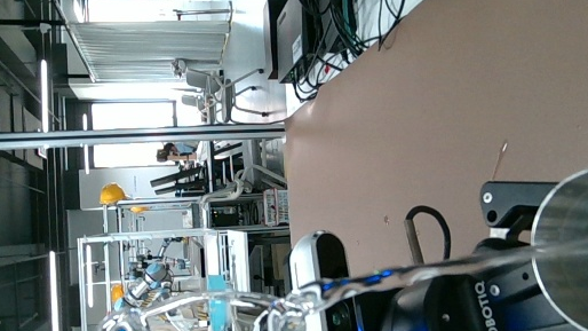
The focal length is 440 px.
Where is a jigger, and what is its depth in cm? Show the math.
Position in the image: (583, 265)
Endpoints: (570, 175), (570, 323)
Apparent size = 323 − 175 = 148 px
Real size ≈ 5.0 cm
Distance = focal length × real size / apparent size = 440 × 5.0 / 148 = 14.9 cm
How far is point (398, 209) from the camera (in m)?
0.737
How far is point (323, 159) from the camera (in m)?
1.076
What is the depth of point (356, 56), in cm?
87.0
